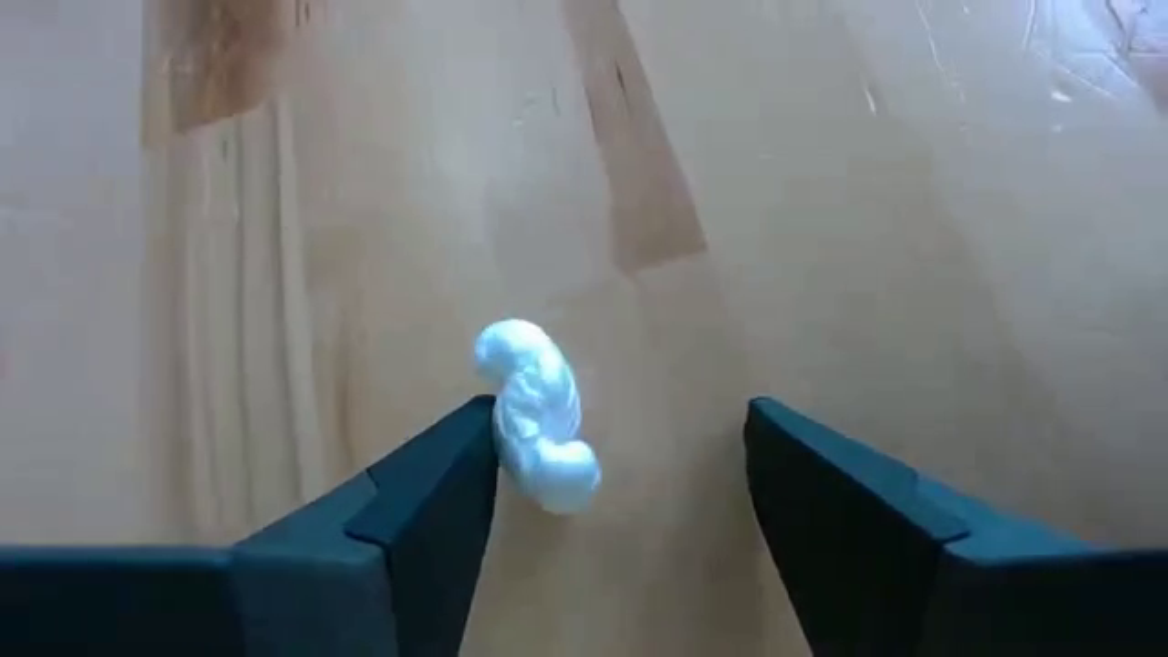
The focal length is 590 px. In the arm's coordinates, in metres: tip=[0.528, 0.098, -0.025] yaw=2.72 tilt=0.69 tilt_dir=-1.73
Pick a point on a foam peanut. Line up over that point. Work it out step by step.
Foam peanut: at (535, 438)
Spot straight below the gripper: (643, 431)
Offset right in the picture ~ -0.018 m
Offset up in the picture ~ -0.003 m
Picture right, in the arm's axes = (cos(yaw), sin(yaw)) = (cos(2.72), sin(2.72)) = (-0.912, 0.409)
Picture up, in the arm's axes = (-sin(yaw), cos(yaw)) = (-0.409, -0.912)
Move = offset right * picture right + offset up * picture up = -0.018 * (-0.912, 0.409) + (-0.003) * (-0.409, -0.912) = (0.018, -0.005) m
New position = tip + move = (0.528, 0.098) + (0.018, -0.005) = (0.546, 0.093) m
Length of the move = sqrt(0.018**2 + (-0.005)**2) = 0.019 m
Lined up before moving (within 0.02 m)? 0.019 < 0.02, so yes
